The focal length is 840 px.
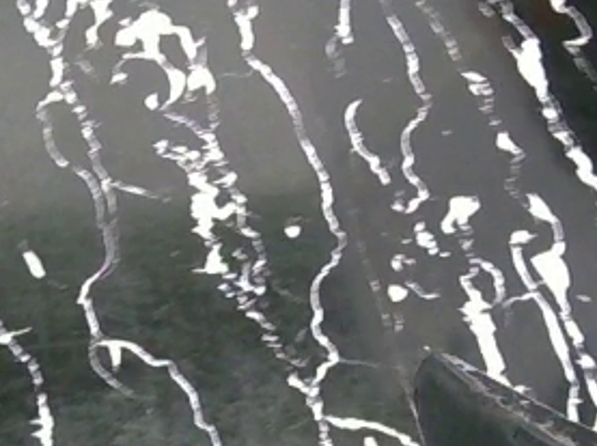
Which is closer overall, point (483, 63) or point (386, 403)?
point (386, 403)

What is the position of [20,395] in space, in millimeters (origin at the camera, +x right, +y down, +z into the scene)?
(-91, 56, 264)

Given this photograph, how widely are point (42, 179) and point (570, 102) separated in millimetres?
262

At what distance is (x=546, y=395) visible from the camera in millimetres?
351

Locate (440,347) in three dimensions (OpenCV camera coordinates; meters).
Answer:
(0.055, 0.050, 0.339)

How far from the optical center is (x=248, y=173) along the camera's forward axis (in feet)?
1.106

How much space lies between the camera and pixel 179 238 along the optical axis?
12.30 inches

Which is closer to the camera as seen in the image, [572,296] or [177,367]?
[177,367]

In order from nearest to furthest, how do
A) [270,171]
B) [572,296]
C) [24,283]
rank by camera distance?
[24,283] < [270,171] < [572,296]

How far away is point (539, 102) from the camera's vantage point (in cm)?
42.2

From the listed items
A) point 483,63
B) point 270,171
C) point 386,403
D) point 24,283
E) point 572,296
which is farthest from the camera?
point 483,63

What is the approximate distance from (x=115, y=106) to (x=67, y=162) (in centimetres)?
3.3

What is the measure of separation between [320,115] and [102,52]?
0.311ft

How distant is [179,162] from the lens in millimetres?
326

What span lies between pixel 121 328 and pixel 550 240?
0.656ft

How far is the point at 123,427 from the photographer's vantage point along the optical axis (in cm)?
27.4

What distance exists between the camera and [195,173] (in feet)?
1.072

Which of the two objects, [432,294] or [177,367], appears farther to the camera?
[432,294]

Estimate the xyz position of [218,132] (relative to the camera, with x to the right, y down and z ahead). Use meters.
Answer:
(-0.033, -0.036, 0.339)

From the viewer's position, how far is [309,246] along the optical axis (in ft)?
1.097

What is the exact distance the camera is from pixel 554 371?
0.358 m

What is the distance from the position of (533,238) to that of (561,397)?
2.80 inches

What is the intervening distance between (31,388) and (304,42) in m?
0.196
